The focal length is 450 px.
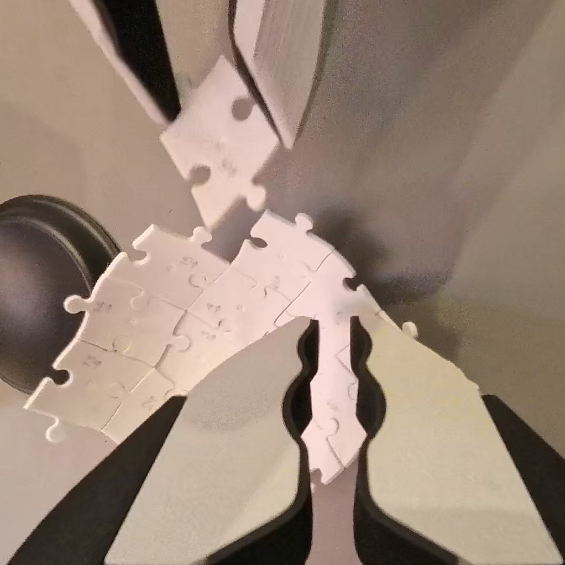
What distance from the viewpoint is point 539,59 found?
0.132m

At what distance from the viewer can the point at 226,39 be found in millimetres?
169

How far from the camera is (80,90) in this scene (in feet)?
0.635

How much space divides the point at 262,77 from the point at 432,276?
0.083 m

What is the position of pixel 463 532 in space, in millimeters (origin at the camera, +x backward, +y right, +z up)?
(-58, 27, -37)

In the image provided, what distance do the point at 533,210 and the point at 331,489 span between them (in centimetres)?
12.4

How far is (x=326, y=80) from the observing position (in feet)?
0.513

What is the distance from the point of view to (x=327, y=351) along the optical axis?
0.154 metres

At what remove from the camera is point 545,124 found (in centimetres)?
13.2

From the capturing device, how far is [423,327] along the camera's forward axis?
5.84 inches

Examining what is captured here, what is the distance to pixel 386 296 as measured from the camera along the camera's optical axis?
0.153 m

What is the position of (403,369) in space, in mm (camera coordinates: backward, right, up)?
(-98, 28, -20)

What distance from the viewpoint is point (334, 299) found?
14.7 centimetres

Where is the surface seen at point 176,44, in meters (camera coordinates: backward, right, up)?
(-0.177, -0.034, 0.079)
